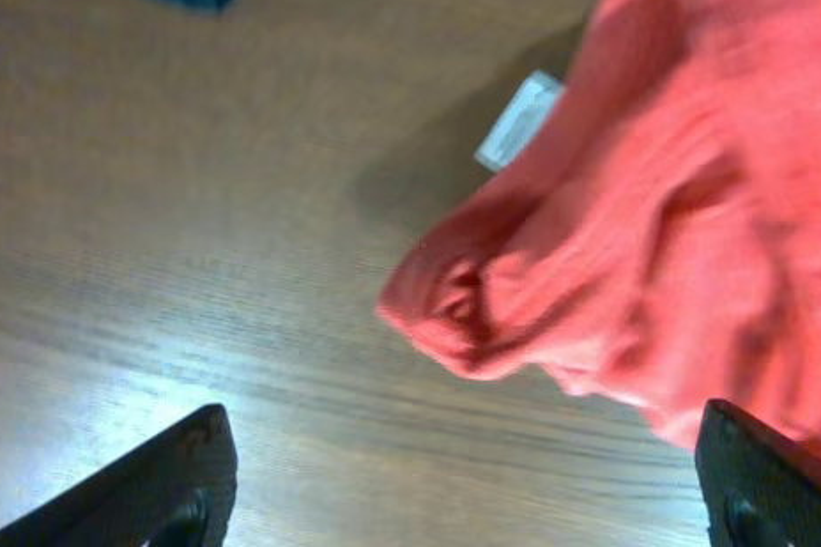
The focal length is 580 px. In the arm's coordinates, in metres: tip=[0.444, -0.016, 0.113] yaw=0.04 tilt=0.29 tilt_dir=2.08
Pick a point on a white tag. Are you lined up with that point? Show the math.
White tag: pixel (519, 119)
Where the gripper would land: (505, 293)
Error right in the image ≈ 0.001 m
Error up in the image ≈ 0.051 m
Image right, in the arm's axes = (cos(yaw), sin(yaw)) = (cos(0.04), sin(0.04)) = (0.999, 0.040)
Image up, in the arm's axes = (-sin(yaw), cos(yaw)) = (-0.040, 0.999)
Move = error right · image right + error up · image up = 0.001 · (0.999, 0.040) + 0.051 · (-0.040, 0.999) = (-0.001, 0.051) m
Goal = tip + move = (0.444, -0.016) + (-0.001, 0.051) = (0.443, 0.035) m
Distance to move = √((-0.001)² + 0.051²) = 0.051 m
Lined up (within 0.02 m)? 0.051 ≥ 0.02, so no
